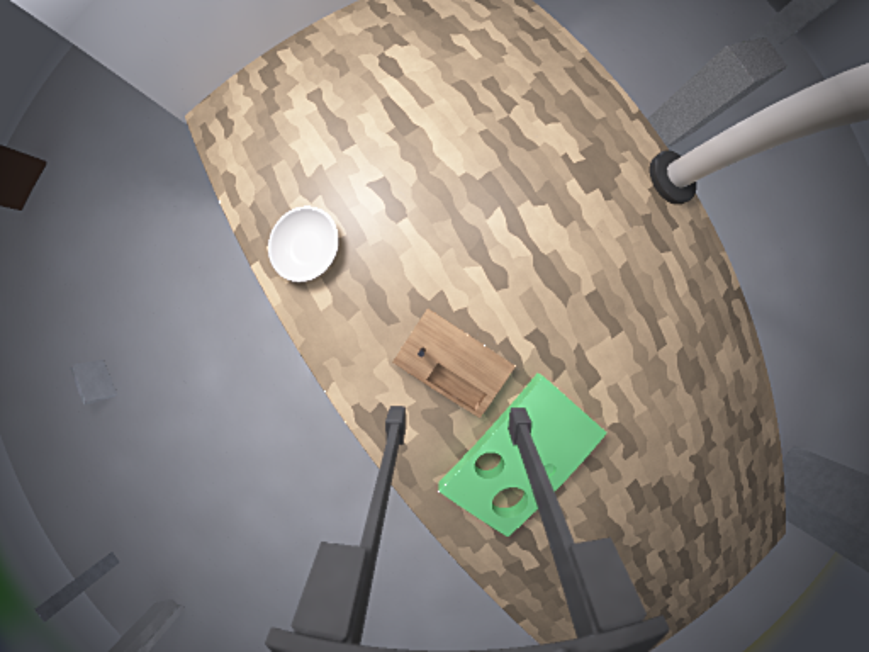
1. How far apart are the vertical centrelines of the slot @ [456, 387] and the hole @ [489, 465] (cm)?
11cm.
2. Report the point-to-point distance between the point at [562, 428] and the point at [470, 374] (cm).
15cm.
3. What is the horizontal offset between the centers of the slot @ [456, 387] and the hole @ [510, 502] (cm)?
18cm.
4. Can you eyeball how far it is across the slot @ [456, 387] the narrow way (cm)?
3cm.
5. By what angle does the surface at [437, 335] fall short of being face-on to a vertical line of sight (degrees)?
0°.
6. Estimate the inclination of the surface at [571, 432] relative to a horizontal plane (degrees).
0°.
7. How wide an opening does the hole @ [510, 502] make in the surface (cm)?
5cm.
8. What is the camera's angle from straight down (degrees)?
2°.
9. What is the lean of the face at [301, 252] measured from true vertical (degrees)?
89°.
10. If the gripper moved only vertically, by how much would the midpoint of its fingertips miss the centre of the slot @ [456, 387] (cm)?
4cm.
